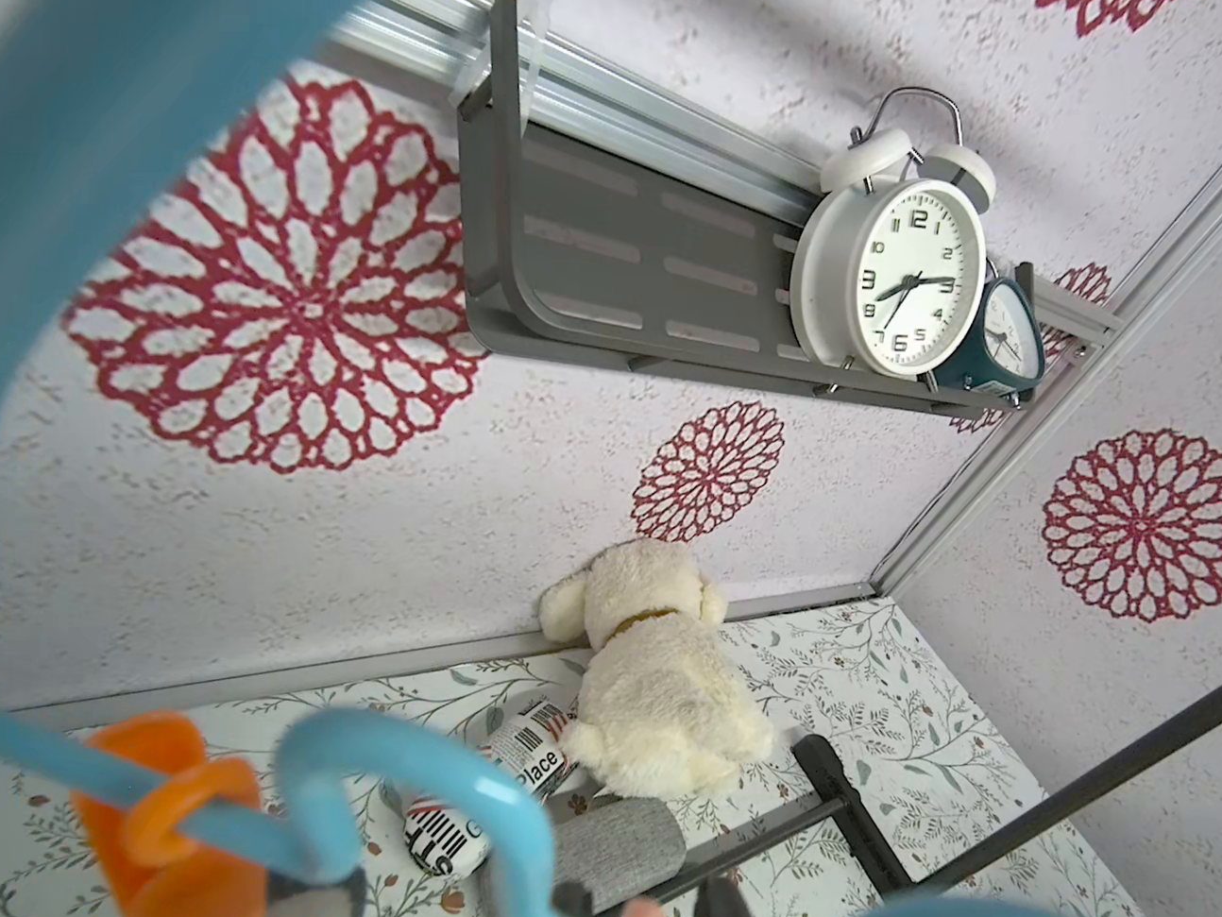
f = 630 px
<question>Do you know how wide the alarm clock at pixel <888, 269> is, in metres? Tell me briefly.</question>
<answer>The real-world width of the alarm clock at pixel <888, 269> is close to 0.120 m.</answer>
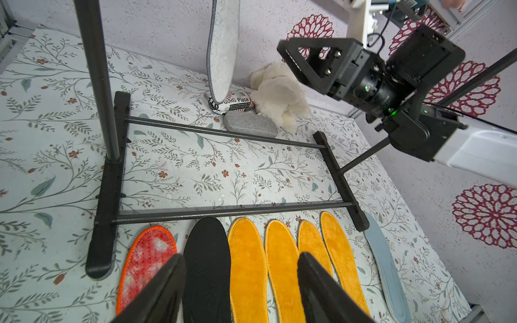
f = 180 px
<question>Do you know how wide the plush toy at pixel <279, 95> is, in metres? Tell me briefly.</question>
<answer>The real-world width of the plush toy at pixel <279, 95> is close to 0.147 m.</answer>
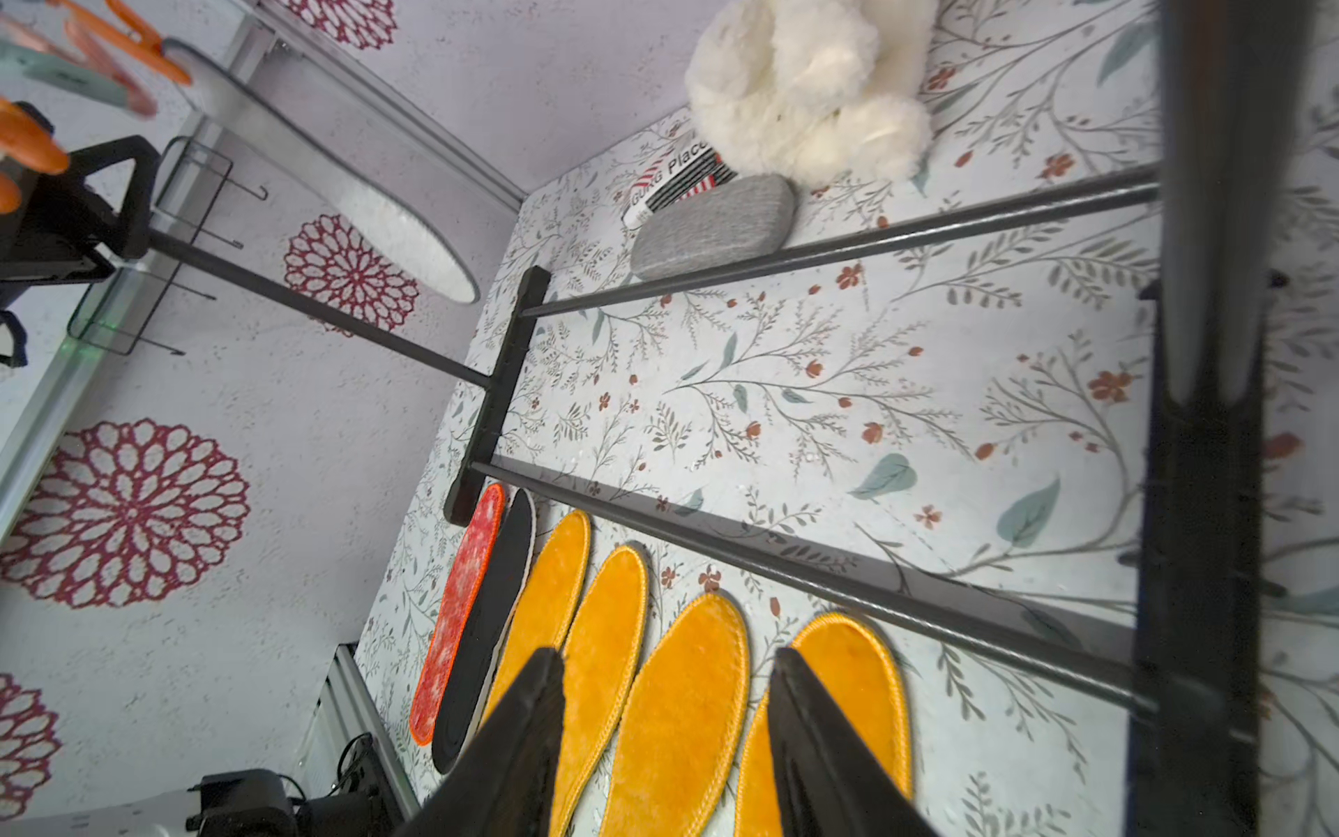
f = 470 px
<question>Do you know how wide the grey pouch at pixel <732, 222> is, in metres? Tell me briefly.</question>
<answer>The real-world width of the grey pouch at pixel <732, 222> is close to 0.060 m.</answer>
